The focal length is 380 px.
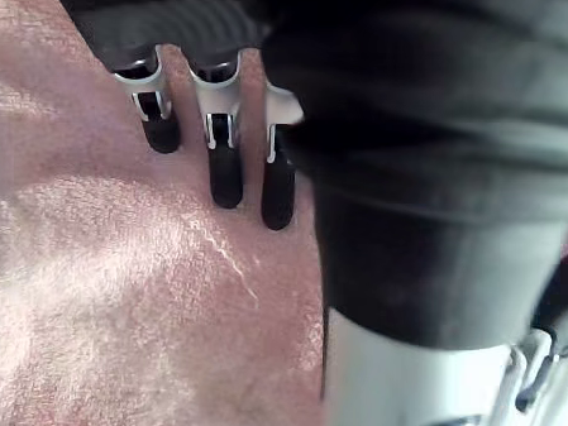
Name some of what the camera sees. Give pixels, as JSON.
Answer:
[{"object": "towel", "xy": [104, 297]}]

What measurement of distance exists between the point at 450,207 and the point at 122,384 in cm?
17.4

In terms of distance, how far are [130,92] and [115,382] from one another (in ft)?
0.424

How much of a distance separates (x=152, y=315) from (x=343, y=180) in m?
0.156

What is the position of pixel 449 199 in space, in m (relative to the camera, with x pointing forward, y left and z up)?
(0.048, -0.021, 0.002)

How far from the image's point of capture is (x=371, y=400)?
63 mm

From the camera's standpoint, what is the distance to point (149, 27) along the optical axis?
0.081m

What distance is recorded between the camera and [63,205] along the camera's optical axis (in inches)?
7.34

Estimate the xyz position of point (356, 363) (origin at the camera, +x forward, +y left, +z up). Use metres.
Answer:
(0.064, -0.012, -0.025)

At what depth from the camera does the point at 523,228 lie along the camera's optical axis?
51 mm

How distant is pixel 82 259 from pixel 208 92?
0.116 m

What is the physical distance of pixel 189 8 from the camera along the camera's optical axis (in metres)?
0.075

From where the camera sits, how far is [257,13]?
6.4 cm

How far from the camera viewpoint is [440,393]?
0.058m

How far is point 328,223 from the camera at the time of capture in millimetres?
62
